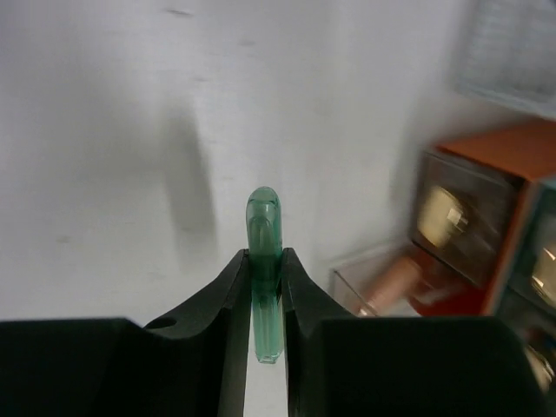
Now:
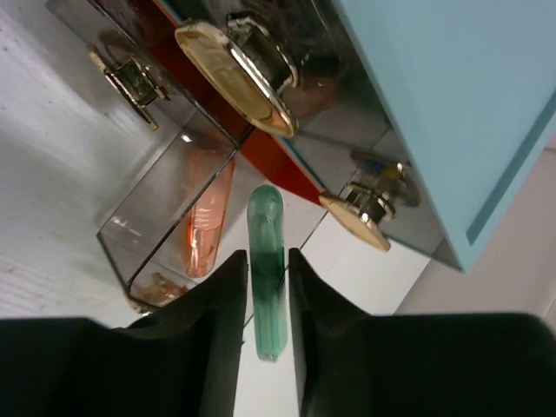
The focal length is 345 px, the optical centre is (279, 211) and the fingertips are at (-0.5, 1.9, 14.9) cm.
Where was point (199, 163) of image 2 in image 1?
[401, 266]
